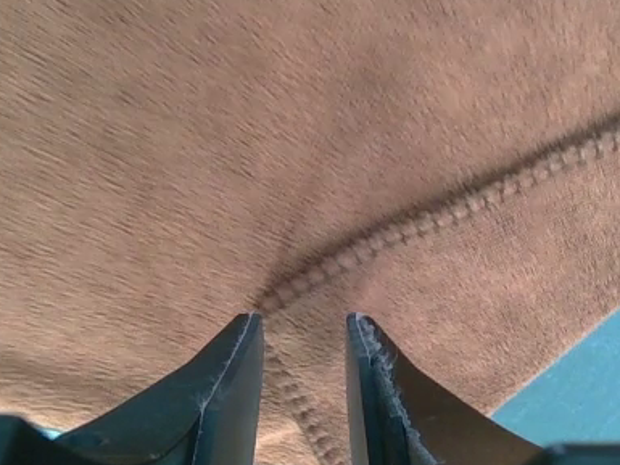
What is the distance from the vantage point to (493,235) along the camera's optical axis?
6.58 inches

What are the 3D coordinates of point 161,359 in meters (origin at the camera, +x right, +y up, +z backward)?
(-0.040, -0.034, -0.168)

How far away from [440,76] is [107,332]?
0.342 ft

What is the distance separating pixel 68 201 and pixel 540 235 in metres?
0.12

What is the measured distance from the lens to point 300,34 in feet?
0.46

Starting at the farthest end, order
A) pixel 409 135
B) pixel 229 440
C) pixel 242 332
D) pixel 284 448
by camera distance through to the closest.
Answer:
pixel 284 448 > pixel 409 135 > pixel 242 332 > pixel 229 440

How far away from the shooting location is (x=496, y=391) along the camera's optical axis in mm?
190

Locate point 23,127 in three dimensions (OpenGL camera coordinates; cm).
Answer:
(-6.3, 2.3, -13.8)

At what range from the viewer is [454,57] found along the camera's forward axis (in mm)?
146

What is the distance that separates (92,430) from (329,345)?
100 mm

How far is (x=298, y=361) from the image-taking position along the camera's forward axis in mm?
174

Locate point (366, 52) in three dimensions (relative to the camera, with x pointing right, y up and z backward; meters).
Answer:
(0.013, 0.040, -0.143)

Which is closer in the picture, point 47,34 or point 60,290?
point 47,34

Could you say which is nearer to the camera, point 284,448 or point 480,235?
point 480,235

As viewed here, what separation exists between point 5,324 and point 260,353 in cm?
6.6

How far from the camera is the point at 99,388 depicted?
0.553 feet

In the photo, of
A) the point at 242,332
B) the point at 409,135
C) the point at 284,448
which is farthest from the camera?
the point at 284,448

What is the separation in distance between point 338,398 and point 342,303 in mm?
32

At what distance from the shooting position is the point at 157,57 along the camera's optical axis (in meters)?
0.14

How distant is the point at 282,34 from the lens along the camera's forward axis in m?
0.14

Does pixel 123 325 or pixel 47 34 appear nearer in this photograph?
pixel 47 34

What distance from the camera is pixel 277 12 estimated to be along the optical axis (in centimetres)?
13.6

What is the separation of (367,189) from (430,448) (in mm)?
90
